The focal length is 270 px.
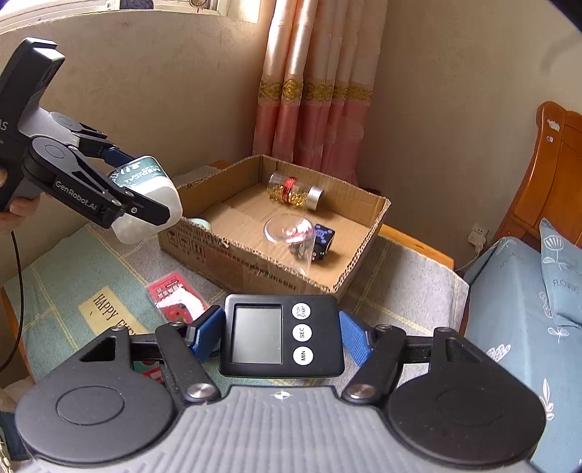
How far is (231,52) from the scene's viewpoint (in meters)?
0.499

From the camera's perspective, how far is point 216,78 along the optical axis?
20.12 inches

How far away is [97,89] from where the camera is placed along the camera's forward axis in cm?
30.4

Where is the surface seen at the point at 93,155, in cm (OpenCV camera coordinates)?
(-18.7, -9.4, 21.0)

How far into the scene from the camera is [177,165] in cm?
54.6

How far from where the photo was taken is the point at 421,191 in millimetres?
1128

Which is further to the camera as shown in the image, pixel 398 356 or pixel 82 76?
pixel 82 76

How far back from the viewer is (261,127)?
637 millimetres

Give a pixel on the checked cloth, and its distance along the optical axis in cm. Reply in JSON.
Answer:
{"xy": [73, 269], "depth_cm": 30.7}

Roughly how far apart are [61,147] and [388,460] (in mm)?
237

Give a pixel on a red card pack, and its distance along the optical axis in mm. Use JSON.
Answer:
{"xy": [175, 295], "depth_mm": 297}

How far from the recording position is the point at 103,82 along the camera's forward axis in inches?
12.01

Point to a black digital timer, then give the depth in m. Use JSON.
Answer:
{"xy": [282, 337], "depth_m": 0.130}

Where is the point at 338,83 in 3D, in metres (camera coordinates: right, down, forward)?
(0.170, -0.497, 0.688)

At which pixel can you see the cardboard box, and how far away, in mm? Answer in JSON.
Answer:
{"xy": [255, 267], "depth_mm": 271}

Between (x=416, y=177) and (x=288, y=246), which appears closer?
(x=288, y=246)

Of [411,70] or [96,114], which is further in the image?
[411,70]

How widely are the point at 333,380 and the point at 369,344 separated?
0.592 feet

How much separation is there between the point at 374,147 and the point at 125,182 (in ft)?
3.849

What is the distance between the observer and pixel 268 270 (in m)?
0.262

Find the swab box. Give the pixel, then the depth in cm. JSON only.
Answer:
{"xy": [168, 193], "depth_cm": 20.8}

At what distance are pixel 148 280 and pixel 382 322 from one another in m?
0.304
